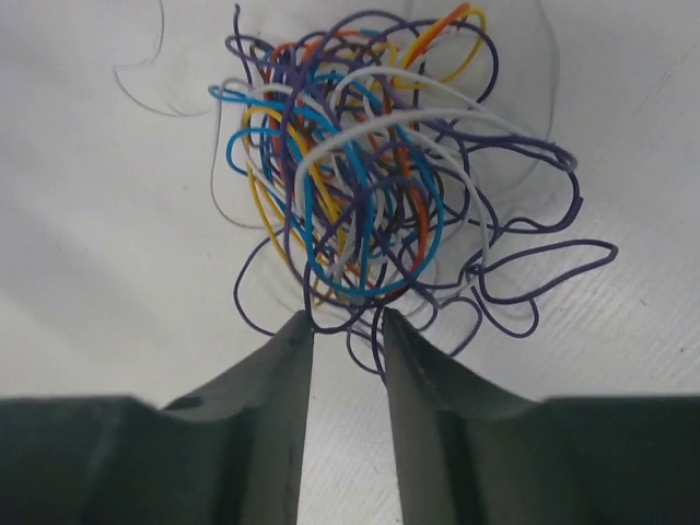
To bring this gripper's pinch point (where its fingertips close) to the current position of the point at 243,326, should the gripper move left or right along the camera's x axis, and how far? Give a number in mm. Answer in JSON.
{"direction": "left", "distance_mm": 57}

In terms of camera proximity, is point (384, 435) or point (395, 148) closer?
point (395, 148)

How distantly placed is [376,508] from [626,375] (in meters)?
0.143

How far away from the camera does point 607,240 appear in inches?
6.66

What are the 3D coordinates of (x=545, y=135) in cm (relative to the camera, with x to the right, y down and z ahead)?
(7.7, -5.3, 16.8)

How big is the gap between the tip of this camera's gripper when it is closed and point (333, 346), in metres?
0.072

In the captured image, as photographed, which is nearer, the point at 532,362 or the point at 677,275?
the point at 677,275

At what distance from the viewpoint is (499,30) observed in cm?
16.5

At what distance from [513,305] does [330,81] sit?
121 mm

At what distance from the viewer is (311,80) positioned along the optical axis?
0.520 feet

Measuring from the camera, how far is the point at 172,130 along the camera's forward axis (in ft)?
0.718

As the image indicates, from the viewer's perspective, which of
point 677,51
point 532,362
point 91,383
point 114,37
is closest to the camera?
point 677,51

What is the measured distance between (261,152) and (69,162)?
5.34 inches

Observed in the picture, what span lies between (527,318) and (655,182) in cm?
7.1

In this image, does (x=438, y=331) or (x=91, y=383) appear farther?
(x=91, y=383)

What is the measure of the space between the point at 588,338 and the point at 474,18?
13.9 cm

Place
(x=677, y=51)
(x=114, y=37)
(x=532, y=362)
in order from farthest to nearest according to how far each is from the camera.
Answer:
(x=114, y=37)
(x=532, y=362)
(x=677, y=51)

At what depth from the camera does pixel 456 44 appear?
17.1 centimetres

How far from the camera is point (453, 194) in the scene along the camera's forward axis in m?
0.182

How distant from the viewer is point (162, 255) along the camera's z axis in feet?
0.779

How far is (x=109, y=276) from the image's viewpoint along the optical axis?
0.829 ft

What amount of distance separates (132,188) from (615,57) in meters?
0.234

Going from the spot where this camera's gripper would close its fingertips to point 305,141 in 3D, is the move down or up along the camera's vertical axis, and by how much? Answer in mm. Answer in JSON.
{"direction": "up", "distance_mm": 64}

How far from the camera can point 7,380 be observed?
303 mm

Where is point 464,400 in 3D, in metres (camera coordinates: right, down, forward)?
(0.019, 0.023, 0.073)

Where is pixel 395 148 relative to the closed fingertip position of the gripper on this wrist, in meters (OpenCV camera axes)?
(0.017, -0.060, 0.003)

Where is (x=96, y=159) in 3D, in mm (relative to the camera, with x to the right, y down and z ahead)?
(-143, -61, 237)
